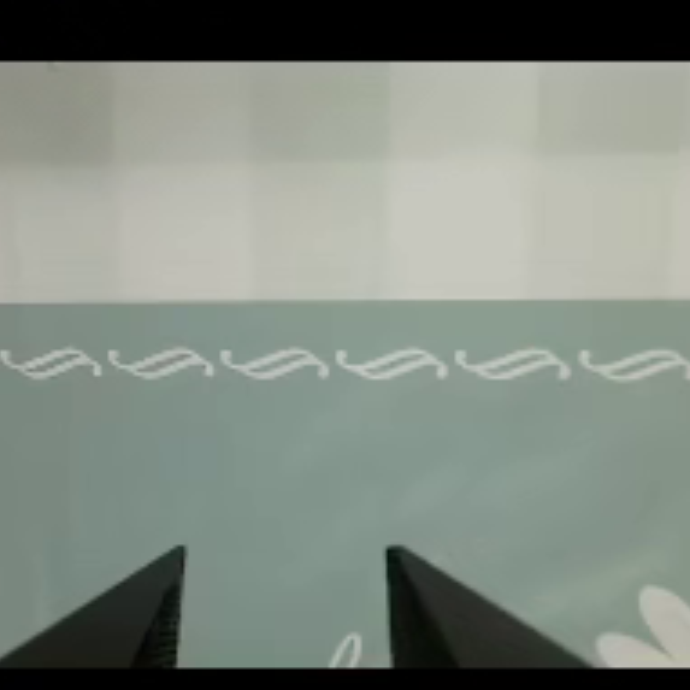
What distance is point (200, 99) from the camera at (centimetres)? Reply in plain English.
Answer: The depth of point (200, 99) is 24.7 cm.
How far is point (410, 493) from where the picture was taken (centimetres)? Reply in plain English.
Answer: Measured from the camera, point (410, 493) is 26.0 cm away.
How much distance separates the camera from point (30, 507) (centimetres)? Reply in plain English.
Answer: The camera sees point (30, 507) at a depth of 27.0 cm.
